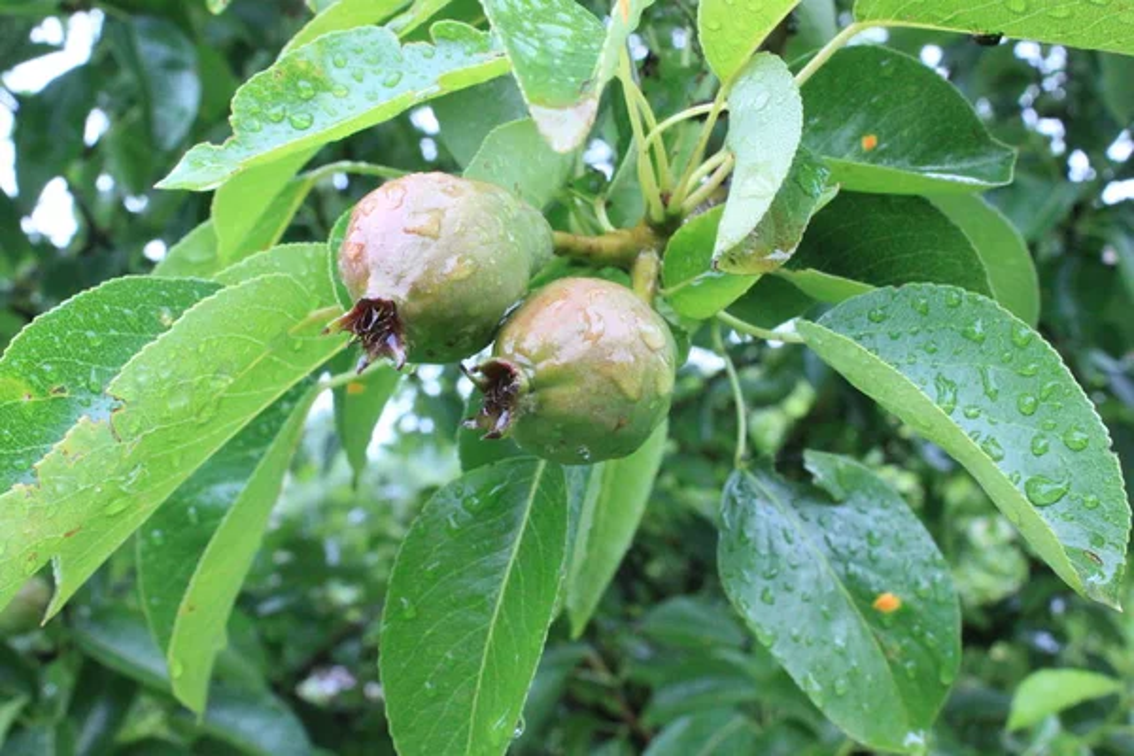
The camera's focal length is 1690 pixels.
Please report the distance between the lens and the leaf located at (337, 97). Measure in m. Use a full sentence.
In camera coordinates, the leaf located at (337, 97) has a depth of 0.304 metres.
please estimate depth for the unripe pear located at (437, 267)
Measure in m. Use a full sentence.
The unripe pear located at (437, 267) lies at roughly 0.289 metres from the camera.
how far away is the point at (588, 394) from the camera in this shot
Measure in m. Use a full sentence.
In this image, the depth of the point at (588, 394) is roughly 0.293 metres.
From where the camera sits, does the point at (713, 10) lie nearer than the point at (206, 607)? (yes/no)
yes
